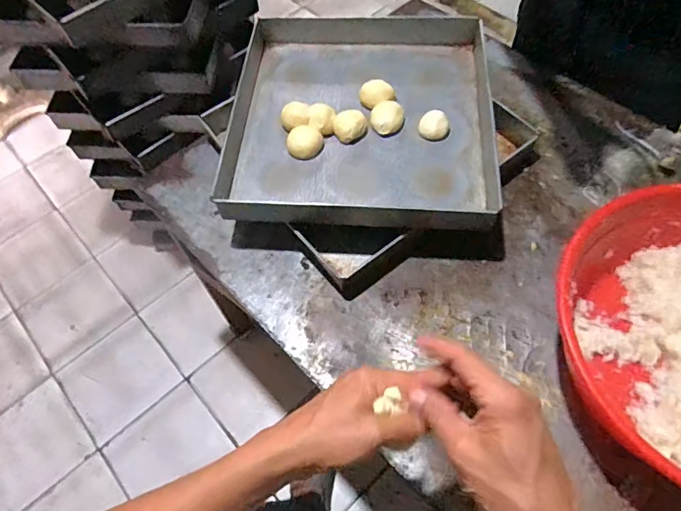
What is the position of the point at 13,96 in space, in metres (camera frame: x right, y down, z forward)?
(-1.367, -0.666, 1.984)

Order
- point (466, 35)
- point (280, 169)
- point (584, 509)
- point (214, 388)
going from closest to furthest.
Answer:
point (584, 509) → point (280, 169) → point (466, 35) → point (214, 388)

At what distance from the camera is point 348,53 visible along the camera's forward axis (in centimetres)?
99.2

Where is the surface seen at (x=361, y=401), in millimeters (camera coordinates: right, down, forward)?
(17, 118, 383)

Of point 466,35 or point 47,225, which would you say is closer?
point 466,35

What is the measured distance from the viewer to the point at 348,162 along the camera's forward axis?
85.3 centimetres

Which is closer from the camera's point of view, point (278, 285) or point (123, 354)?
point (278, 285)

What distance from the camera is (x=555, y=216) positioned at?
2.746 feet

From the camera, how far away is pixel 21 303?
5.424ft

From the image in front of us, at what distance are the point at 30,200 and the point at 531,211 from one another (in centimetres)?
188.4

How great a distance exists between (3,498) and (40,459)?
0.13 metres

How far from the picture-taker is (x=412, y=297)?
2.501ft

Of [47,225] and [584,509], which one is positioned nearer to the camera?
[584,509]

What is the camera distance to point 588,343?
27.49 inches

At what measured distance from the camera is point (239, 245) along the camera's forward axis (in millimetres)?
832

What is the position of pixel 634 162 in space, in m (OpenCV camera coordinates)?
(0.546, -0.173, 0.882)

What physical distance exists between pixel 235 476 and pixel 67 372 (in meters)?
1.53

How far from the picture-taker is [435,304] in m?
0.75

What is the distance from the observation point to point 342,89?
0.95m

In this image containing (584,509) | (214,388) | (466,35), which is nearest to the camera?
(584,509)

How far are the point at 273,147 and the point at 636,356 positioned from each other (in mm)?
684

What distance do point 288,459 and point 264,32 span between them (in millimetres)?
885

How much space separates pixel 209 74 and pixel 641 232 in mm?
959
